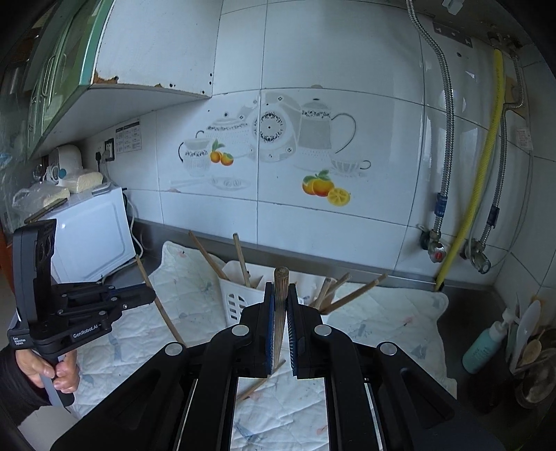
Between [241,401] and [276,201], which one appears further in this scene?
[276,201]

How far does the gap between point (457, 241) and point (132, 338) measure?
0.71m

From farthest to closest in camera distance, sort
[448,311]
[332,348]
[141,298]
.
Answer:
[448,311], [141,298], [332,348]

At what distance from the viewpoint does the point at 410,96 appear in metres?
0.28

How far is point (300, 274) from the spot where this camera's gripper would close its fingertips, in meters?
0.24

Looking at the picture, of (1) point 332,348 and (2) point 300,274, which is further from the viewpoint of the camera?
(2) point 300,274

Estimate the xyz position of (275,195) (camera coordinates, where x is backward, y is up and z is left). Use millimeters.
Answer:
(-455, 88, 5)

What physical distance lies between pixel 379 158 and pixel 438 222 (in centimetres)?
17.0

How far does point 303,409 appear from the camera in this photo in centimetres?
25.3

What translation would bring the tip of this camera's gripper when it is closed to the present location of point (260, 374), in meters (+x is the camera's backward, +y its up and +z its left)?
(0.064, -0.014, 0.007)

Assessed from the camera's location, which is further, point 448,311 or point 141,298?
point 448,311

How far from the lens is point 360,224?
417mm

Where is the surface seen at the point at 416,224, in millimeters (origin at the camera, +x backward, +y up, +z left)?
(-373, 24, -286)

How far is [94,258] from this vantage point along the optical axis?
1.489 ft

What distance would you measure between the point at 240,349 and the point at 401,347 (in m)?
0.44

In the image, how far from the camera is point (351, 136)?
355 mm

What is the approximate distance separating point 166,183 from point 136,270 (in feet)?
0.98

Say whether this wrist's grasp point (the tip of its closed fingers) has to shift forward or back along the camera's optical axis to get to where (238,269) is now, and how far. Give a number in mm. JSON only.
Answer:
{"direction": "forward", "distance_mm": 263}

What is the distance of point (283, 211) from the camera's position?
18.25 inches

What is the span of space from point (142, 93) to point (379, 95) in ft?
1.43

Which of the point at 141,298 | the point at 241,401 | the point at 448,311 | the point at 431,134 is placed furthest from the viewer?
the point at 448,311

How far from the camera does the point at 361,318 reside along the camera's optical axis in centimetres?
43.8

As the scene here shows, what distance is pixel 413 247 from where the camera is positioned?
0.39 m

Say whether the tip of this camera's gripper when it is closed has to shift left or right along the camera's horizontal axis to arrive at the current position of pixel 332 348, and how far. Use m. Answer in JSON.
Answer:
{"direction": "right", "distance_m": 0.019}

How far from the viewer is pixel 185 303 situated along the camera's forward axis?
46.2 centimetres

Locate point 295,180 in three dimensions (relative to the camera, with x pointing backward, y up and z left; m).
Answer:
(-0.427, 0.113, -0.038)

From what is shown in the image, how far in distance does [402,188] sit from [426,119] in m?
0.15
